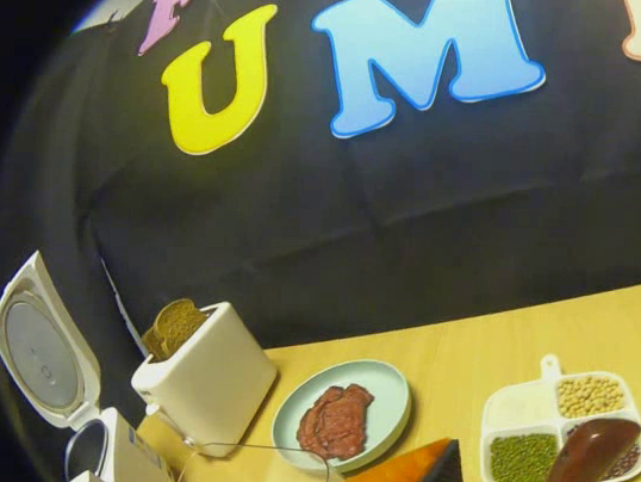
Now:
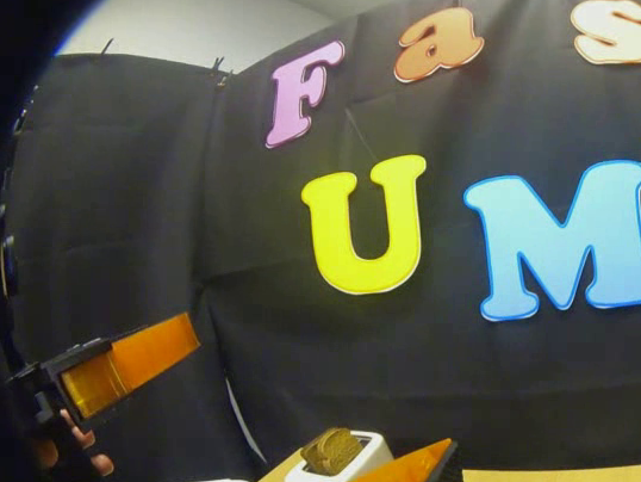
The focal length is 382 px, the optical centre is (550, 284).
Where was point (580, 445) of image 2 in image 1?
[468, 288]
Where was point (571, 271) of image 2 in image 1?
[430, 67]
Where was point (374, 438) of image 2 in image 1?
[220, 308]
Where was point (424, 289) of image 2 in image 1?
[275, 129]
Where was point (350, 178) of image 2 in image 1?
[205, 45]
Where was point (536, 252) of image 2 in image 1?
[389, 56]
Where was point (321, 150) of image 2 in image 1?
[184, 37]
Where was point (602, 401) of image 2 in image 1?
[483, 224]
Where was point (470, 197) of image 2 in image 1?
[318, 22]
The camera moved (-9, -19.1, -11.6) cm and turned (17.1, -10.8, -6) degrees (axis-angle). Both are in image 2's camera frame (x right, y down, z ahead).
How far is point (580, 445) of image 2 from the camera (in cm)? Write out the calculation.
Match in image 1: (468, 288)
Lens distortion: too large to triangulate
Estimated depth ≈ 71.8 cm
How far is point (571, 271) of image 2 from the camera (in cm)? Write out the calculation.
Match in image 1: (430, 67)
Lens distortion: too large to triangulate
Estimated depth ≈ 69.1 cm
